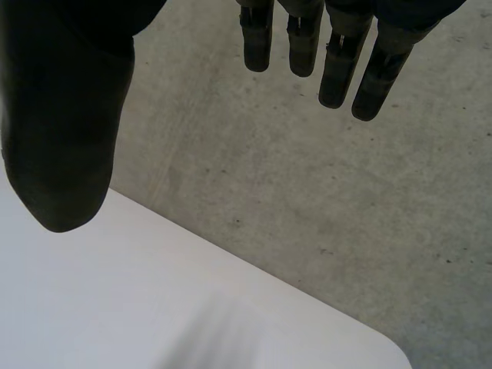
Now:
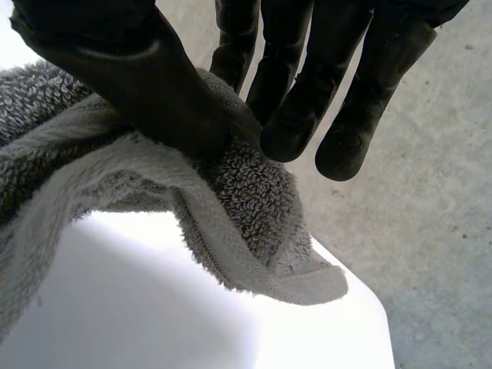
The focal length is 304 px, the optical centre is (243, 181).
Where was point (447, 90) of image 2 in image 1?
[390, 141]
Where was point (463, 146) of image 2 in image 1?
[419, 184]
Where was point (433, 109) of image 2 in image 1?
[384, 159]
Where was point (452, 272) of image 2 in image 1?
[450, 297]
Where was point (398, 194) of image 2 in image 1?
[379, 238]
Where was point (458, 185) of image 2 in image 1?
[427, 218]
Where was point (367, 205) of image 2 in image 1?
[356, 255]
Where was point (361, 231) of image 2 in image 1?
[358, 281]
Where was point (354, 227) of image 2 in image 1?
[349, 278]
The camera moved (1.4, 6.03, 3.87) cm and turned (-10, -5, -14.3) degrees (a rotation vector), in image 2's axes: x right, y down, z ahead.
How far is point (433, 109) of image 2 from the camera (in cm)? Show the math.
Same point in image 1: (384, 159)
Lens distortion: small
With the camera's turn undone = (384, 159) rotated by (10, 5, 14.3) degrees = (428, 145)
Shift in y = 145 − 109 = 36 px
Pixels from centre = 145 − 181 = -36 px
Depth = (focal length × move down − pixels from centre × move ahead) ÷ shift = (304 × 6.03 − (-36) × 3.87) ÷ 36 = (1833.12 − (-139.32)) ÷ 36 = 1972.44 ÷ 36 = 54.8 cm
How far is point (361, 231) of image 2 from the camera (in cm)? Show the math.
Same point in image 1: (358, 281)
Lens distortion: small
With the camera's turn undone = (358, 281) rotated by (10, 5, 14.3) degrees = (361, 255)
Shift in y = 255 − 231 = 24 px
Pixels from centre = 255 − 181 = 74 px
Depth = (focal length × move down − pixels from centre × move ahead) ÷ shift = (304 × 6.03 − 74 × 3.87) ÷ 24 = (1833.12 − 286.38) ÷ 24 = 1546.74 ÷ 24 = 64.4 cm
